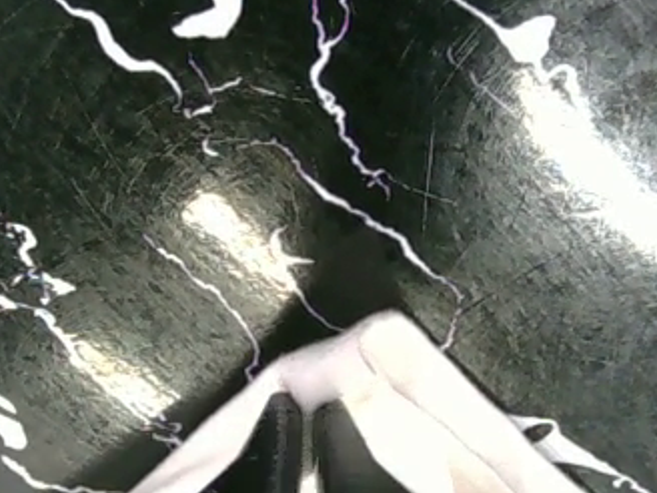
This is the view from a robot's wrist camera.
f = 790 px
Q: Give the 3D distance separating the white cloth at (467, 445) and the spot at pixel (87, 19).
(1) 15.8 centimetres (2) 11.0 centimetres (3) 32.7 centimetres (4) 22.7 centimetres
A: (2) 11.0 centimetres
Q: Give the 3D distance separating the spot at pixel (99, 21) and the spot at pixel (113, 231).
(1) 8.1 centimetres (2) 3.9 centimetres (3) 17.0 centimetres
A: (2) 3.9 centimetres
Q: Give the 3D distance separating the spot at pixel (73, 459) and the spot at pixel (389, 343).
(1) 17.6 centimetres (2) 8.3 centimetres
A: (2) 8.3 centimetres
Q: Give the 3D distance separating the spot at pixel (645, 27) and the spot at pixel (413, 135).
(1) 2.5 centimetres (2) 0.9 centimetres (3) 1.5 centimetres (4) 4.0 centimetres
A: (4) 4.0 centimetres
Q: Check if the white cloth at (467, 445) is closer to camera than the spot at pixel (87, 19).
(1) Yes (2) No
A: (2) No
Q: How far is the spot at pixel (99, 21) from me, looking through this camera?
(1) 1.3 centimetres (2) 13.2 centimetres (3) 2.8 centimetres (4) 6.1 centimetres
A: (2) 13.2 centimetres
